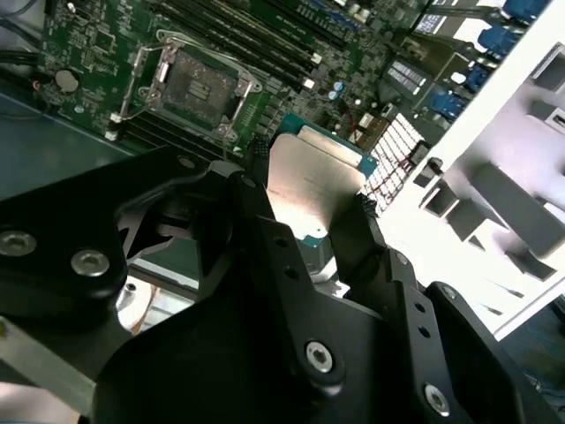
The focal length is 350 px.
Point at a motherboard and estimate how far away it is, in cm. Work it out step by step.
Position in the image: (203, 77)
Edge pixels: (43, 79), (378, 79)
Size in the image = 378 - 43 = 335 px
Actual size ≈ 31.4 cm
Distance from the camera = focal length × actual size / size in the image = 350 × 31.4 / 335 = 32.8 cm
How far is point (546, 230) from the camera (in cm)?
27.4
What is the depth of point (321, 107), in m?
0.336
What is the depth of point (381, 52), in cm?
31.0
